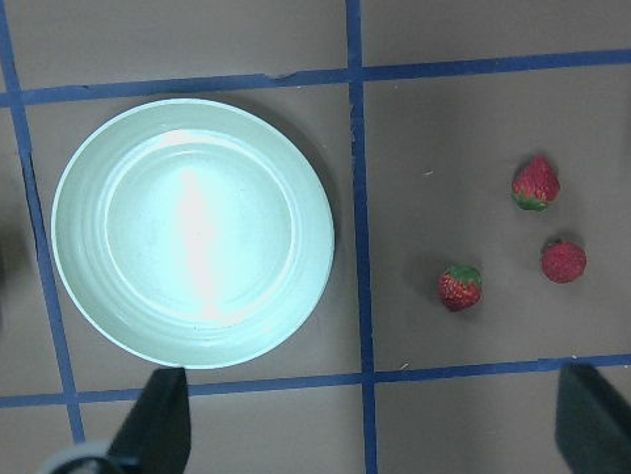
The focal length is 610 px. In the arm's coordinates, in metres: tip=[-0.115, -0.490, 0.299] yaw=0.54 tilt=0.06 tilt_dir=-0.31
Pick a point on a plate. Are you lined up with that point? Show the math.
Plate: at (193, 234)
Spot straight below the gripper: (336, 180)
Error right in the picture ≈ -0.105 m
Error up in the picture ≈ -0.036 m
Picture right, in the arm's axes = (cos(yaw), sin(yaw)) = (cos(0.54), sin(0.54)) = (0.858, 0.514)
Picture up, in the arm's axes = (-sin(yaw), cos(yaw)) = (-0.514, 0.858)
Move = error right · picture right + error up · picture up = -0.105 · (0.858, 0.514) + (-0.036) · (-0.514, 0.858) = (-0.072, -0.085) m
Target = tip + move = (-0.115, -0.490) + (-0.072, -0.085) = (-0.187, -0.575) m
Length of the move = √((-0.072)² + (-0.085)²) = 0.111 m
Lined up (within 0.02 m)? 0.111 ≥ 0.02, so no
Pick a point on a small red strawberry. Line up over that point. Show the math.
Small red strawberry: at (458, 282)
Spot straight below the gripper: (336, 180)
Error right in the picture ≈ 0.088 m
Error up in the picture ≈ -0.074 m
Picture right, in the arm's axes = (cos(yaw), sin(yaw)) = (cos(0.54), sin(0.54)) = (0.858, 0.514)
Picture up, in the arm's axes = (-sin(yaw), cos(yaw)) = (-0.514, 0.858)
Move = error right · picture right + error up · picture up = 0.088 · (0.858, 0.514) + (-0.074) · (-0.514, 0.858) = (0.114, -0.018) m
Target = tip + move = (-0.115, -0.490) + (0.114, -0.018) = (-0.001, -0.508) m
Length of the move = √(0.114² + (-0.018)²) = 0.115 m
Lined up to begin with (within 0.02 m)? 0.115 ≥ 0.02, so no
